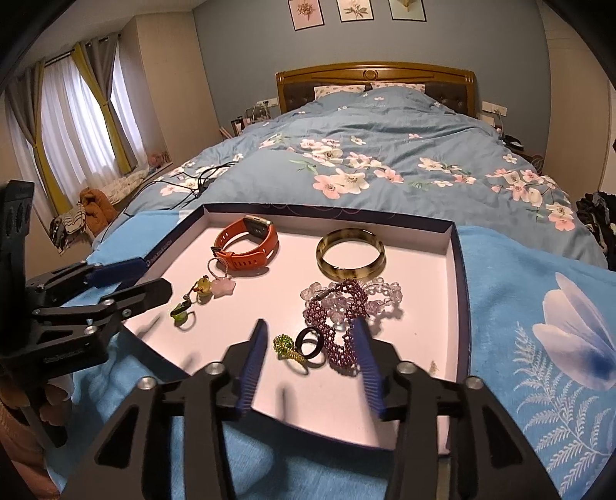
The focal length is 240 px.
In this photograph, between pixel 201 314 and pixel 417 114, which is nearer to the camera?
pixel 201 314

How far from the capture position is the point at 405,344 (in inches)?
5.67

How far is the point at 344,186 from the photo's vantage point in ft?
1.633

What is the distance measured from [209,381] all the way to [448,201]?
20.66 inches

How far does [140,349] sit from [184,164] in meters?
1.119

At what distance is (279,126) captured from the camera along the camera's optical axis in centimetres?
128.8

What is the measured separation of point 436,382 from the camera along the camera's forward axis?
6.6 centimetres

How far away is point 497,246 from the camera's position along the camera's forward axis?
0.181 m

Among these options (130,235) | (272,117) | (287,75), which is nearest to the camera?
(130,235)

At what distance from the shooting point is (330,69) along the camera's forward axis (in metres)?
1.547

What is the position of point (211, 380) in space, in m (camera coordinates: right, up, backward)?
(-0.033, -0.039, -0.069)

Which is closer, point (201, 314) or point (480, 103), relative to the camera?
point (201, 314)

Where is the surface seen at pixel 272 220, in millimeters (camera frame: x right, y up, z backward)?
(-41, 51, -258)

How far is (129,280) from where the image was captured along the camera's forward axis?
6.86 inches

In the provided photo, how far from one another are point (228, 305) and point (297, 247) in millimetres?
87

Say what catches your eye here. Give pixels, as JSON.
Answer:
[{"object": "black ring", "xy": [311, 343]}, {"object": "purple bead bracelet", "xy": [339, 304]}, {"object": "green ring", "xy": [287, 346]}]

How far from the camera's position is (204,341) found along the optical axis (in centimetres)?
16.8

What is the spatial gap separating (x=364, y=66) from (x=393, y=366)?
2256 mm
